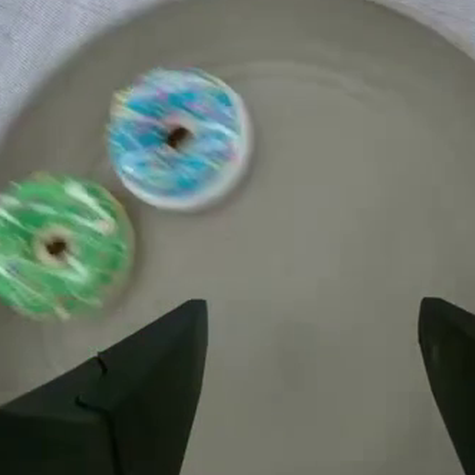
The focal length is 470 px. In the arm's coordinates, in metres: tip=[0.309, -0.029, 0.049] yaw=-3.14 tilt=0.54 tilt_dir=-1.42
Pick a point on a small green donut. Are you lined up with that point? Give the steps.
Small green donut: pixel (56, 234)
Going straight down, the gripper lands at: (317, 324)
Error right in the picture ≈ -0.086 m
Error up in the picture ≈ 0.029 m
Picture right, in the arm's axes = (cos(yaw), sin(yaw)) = (cos(-3.14), sin(-3.14)) = (-1.000, -0.002)
Picture up, in the arm's axes = (-sin(yaw), cos(yaw)) = (0.002, -1.000)
Move = error right × picture right + error up × picture up = -0.086 × (-1.000, -0.002) + 0.029 × (0.002, -1.000) = (0.086, -0.029) m
Target = tip + move = (0.309, -0.029) + (0.086, -0.029) = (0.395, -0.058) m
Length of the move = √(0.086² + (-0.029)²) = 0.091 m
Lined up (within 0.02 m)? 0.091 ≥ 0.02, so no
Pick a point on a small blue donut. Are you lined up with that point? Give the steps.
Small blue donut: pixel (180, 124)
Going straight down, the gripper lands at: (317, 324)
Error right in the picture ≈ -0.045 m
Error up in the picture ≈ 0.066 m
Picture right, in the arm's axes = (cos(yaw), sin(yaw)) = (cos(-3.14), sin(-3.14)) = (-1.000, -0.002)
Picture up, in the arm's axes = (-sin(yaw), cos(yaw)) = (0.002, -1.000)
Move = error right × picture right + error up × picture up = -0.045 × (-1.000, -0.002) + 0.066 × (0.002, -1.000) = (0.045, -0.066) m
Target = tip + move = (0.309, -0.029) + (0.045, -0.066) = (0.354, -0.095) m
Length of the move = √(0.045² + (-0.066)²) = 0.080 m
Lined up (within 0.02 m)? 0.080 ≥ 0.02, so no
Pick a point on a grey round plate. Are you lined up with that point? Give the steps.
Grey round plate: pixel (396, 207)
Going straight down, the gripper lands at: (317, 324)
Error right in the picture ≈ 0.028 m
Error up in the picture ≈ 0.040 m
Picture right, in the arm's axes = (cos(yaw), sin(yaw)) = (cos(-3.14), sin(-3.14)) = (-1.000, -0.002)
Picture up, in the arm's axes = (-sin(yaw), cos(yaw)) = (0.002, -1.000)
Move = error right × picture right + error up × picture up = 0.028 × (-1.000, -0.002) + 0.040 × (0.002, -1.000) = (-0.028, -0.040) m
Target = tip + move = (0.309, -0.029) + (-0.028, -0.040) = (0.281, -0.069) m
Length of the move = √((-0.028)² + (-0.040)²) = 0.049 m
Lined up (within 0.02 m)? 0.049 ≥ 0.02, so no
